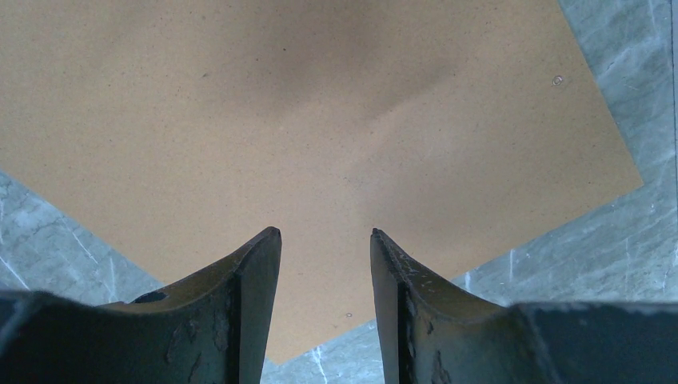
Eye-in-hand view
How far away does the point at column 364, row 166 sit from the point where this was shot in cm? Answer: 20.5
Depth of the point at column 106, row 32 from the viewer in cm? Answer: 17.4
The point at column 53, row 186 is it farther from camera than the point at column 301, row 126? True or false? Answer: true
